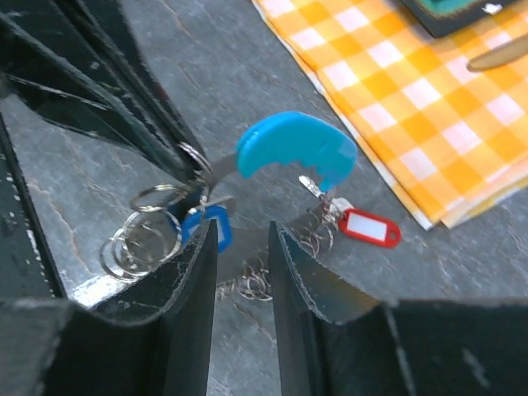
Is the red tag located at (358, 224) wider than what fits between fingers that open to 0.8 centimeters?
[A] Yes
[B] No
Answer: [A] Yes
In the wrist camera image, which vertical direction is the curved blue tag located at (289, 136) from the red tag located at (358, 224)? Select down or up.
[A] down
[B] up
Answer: [B] up
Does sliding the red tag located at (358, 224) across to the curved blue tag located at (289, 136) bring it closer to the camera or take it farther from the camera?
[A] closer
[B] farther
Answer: [A] closer
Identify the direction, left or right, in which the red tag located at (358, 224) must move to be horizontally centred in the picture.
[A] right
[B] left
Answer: [B] left
